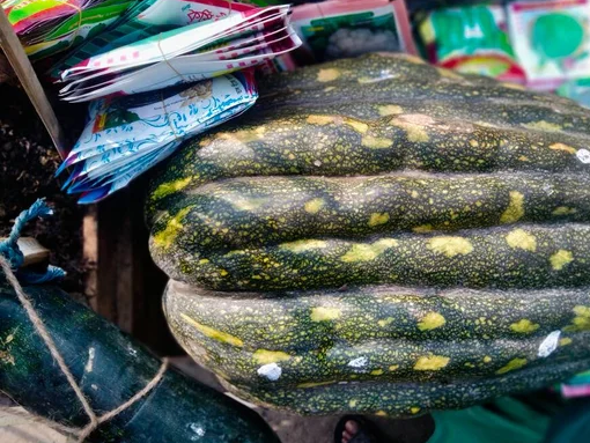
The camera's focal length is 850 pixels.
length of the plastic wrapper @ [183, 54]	17.8 cm
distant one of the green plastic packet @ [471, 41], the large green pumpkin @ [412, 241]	the green plastic packet
